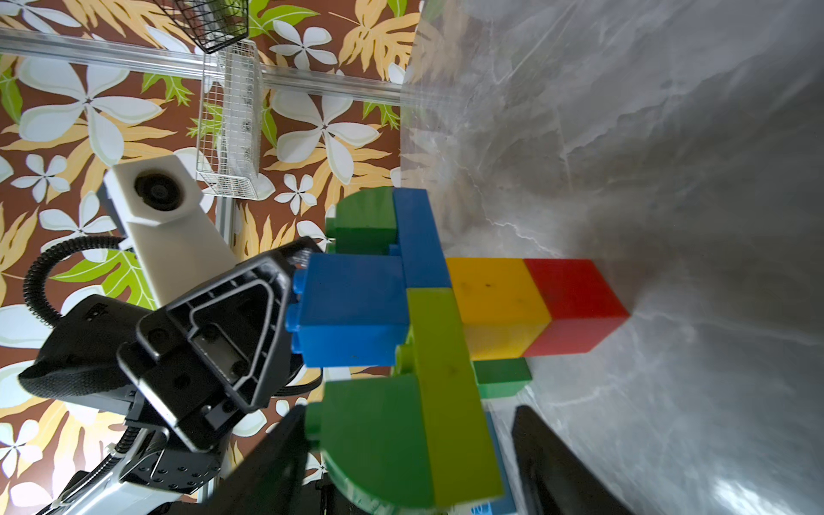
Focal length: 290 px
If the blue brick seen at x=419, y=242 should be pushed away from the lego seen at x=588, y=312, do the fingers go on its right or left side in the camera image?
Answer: right
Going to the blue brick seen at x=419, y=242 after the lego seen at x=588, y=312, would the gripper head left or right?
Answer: left
